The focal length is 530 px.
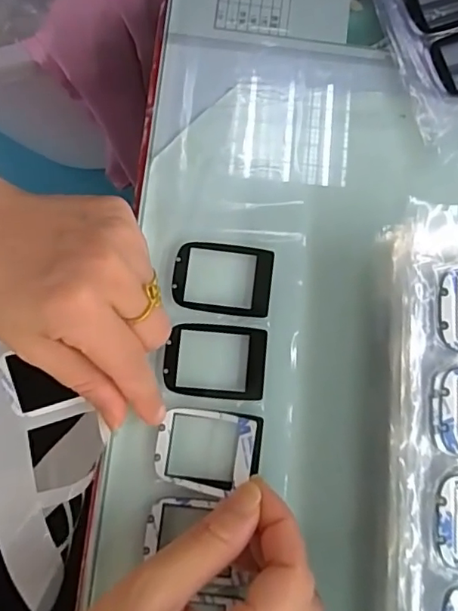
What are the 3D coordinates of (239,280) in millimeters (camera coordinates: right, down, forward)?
(6, -15, 279)

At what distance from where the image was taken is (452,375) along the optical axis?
0.224 meters

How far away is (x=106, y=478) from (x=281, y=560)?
0.326 ft

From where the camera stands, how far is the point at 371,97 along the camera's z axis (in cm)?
28.7

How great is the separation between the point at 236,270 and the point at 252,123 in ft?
0.273

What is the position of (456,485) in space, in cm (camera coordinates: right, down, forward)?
(9.1, 6.9, 22.3)

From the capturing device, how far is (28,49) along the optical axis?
47.0 centimetres

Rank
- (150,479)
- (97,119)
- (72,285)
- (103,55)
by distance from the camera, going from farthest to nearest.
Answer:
(97,119)
(103,55)
(150,479)
(72,285)

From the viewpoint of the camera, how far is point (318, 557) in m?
0.305

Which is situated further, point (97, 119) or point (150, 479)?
point (97, 119)

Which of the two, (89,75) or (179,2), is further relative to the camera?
(89,75)

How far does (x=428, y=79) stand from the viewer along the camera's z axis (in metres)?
0.280

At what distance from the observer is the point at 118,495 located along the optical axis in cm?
28.1

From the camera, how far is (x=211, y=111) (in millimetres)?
285

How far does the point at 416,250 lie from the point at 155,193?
139mm

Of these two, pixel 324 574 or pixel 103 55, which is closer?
pixel 324 574

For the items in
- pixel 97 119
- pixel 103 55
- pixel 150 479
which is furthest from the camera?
pixel 97 119

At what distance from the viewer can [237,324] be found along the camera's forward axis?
10.97 inches

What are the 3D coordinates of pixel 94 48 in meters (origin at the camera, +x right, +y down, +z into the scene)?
(-0.130, -0.249, 0.479)

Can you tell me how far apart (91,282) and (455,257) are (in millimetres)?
155

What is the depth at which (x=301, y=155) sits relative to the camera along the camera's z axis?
11.19 inches

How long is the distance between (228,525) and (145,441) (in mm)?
63

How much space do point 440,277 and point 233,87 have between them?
0.507 ft
